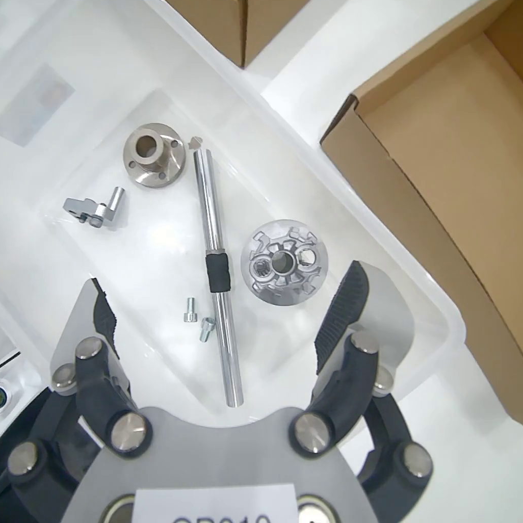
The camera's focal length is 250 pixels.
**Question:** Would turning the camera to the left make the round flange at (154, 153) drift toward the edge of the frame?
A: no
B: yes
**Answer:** A

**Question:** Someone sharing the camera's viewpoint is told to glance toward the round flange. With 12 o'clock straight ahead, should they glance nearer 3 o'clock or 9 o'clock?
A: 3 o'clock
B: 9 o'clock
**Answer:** B

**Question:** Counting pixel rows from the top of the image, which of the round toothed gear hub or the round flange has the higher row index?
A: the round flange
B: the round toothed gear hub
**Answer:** B

